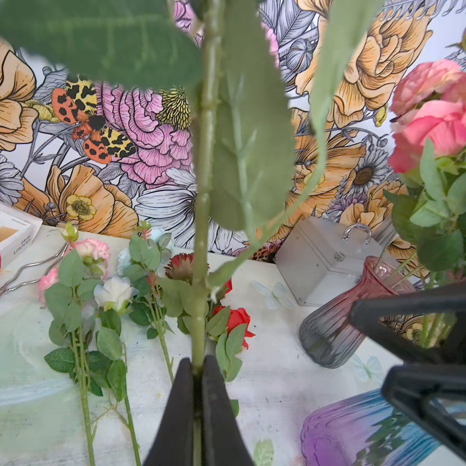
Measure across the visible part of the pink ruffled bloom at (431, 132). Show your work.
Real size ≈ 5.2 cm
Endpoints: (422, 106), (440, 156)
Size in the image = sqrt((440 - 422)^2 + (156 - 106)^2) = 53 px
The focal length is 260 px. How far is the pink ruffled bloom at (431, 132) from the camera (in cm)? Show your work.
Depth = focal length * real size / size in the image = 260 * 5.2 / 53 = 25.5 cm
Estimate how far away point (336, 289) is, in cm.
64.1
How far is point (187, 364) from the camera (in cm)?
8.8
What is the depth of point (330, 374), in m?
0.530
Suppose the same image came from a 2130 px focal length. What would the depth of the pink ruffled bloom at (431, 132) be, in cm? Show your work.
Depth = focal length * real size / size in the image = 2130 * 5.2 / 53 = 209.0 cm
